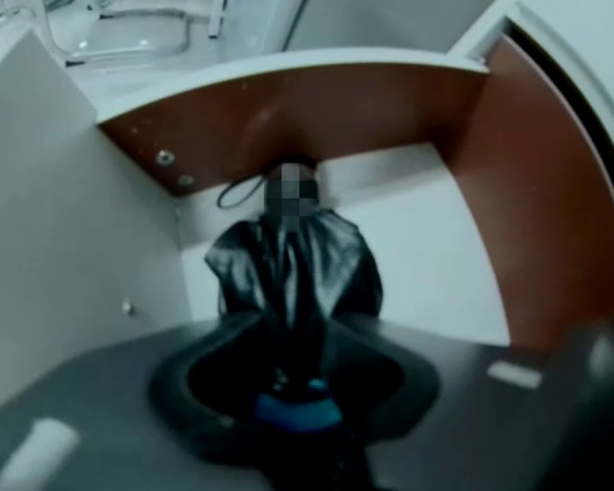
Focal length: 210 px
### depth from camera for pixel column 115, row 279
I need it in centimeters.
7.4

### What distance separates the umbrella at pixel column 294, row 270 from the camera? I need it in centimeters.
10.8

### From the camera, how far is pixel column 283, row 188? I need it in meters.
0.127

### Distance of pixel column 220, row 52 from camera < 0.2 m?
no

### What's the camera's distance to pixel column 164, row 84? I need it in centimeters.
6.6

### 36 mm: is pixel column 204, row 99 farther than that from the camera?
yes

